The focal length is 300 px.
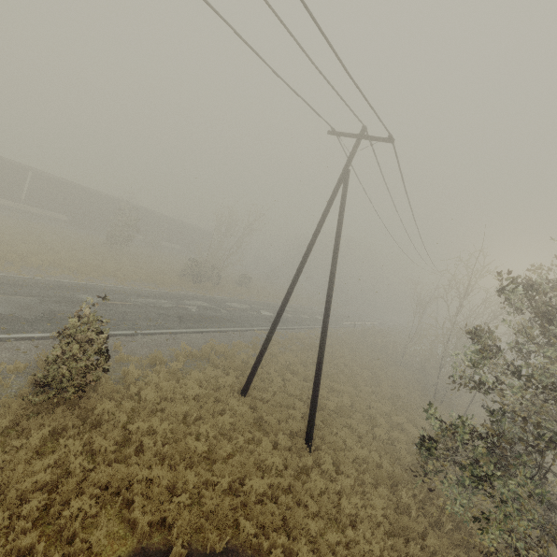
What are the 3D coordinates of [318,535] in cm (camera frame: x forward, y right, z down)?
(770, 102, 662)

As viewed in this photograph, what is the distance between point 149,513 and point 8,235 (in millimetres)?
26827

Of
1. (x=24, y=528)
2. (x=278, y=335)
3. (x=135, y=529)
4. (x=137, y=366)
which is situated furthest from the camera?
(x=278, y=335)

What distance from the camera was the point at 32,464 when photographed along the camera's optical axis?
6.94 meters

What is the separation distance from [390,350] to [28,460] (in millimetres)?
32014

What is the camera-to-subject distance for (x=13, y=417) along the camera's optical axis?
7.83m

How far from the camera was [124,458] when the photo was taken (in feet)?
26.7

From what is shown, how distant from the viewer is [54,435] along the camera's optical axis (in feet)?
26.9

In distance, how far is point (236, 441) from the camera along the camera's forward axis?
34.6 ft

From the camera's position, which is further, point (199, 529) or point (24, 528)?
point (199, 529)

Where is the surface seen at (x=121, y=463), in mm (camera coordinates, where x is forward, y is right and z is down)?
(8026, -4154, 4911)

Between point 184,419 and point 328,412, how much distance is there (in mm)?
7376

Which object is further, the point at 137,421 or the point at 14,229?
the point at 14,229

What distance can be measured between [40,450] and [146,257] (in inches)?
1192

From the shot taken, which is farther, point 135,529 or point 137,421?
point 137,421

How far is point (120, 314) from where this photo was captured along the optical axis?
54.1 feet

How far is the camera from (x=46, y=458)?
23.9 ft

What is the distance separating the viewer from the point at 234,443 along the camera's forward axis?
10.2 metres

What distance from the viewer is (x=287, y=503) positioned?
8.44 m

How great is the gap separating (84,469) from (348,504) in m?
7.50

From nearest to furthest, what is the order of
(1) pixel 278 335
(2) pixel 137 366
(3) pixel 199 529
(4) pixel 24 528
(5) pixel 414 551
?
(4) pixel 24 528 → (3) pixel 199 529 → (5) pixel 414 551 → (2) pixel 137 366 → (1) pixel 278 335

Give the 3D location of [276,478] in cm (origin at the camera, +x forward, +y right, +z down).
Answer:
(880, -6, 588)

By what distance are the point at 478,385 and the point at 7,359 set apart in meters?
14.5
